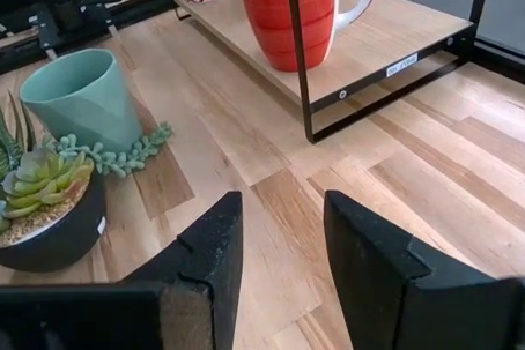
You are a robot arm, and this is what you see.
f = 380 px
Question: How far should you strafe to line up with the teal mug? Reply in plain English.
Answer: My estimate is 156 mm left.

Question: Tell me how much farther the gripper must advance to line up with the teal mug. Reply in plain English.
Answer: Approximately 207 mm.

